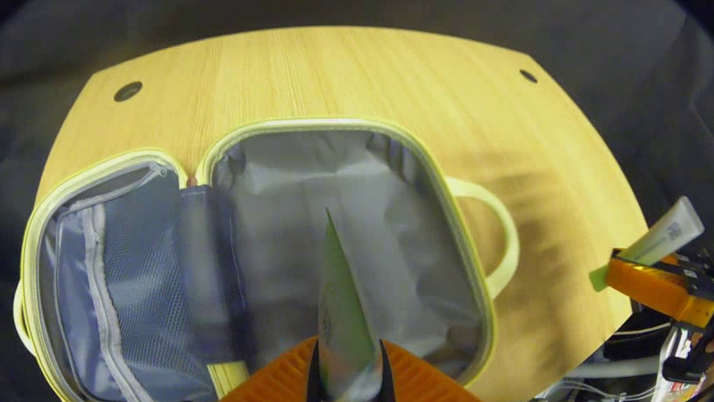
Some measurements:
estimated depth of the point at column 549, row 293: 306 mm
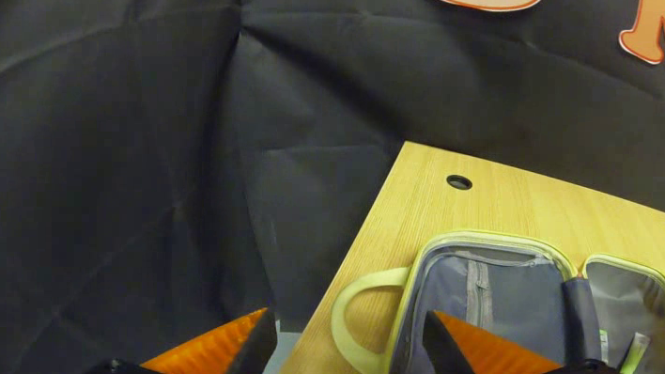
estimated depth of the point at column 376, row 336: 272 mm
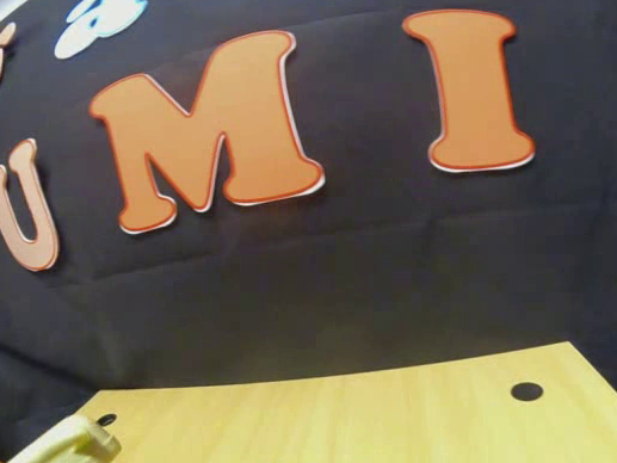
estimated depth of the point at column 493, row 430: 405 mm
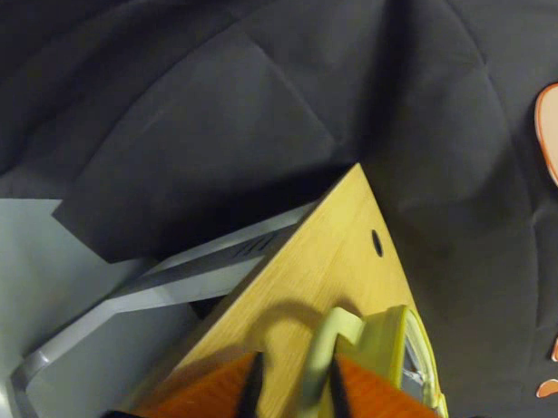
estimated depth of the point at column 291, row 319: 184 mm
